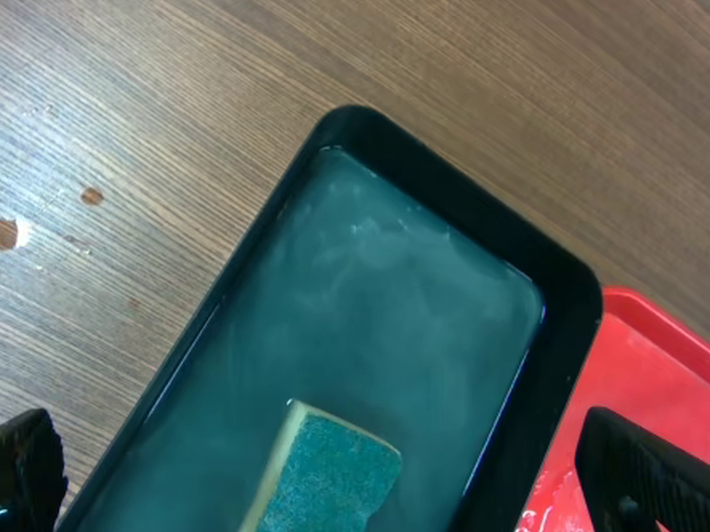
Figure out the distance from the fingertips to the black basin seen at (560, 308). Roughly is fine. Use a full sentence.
The straight-line distance between the gripper tips and the black basin seen at (560, 308) is 25 cm.
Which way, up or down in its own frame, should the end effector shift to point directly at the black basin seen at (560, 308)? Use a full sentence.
For pointing at the black basin seen at (560, 308), the required vertical shift in the gripper frame is down.
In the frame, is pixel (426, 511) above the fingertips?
No.
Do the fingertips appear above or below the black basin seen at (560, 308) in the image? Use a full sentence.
The fingertips appear below the black basin seen at (560, 308) in the image.
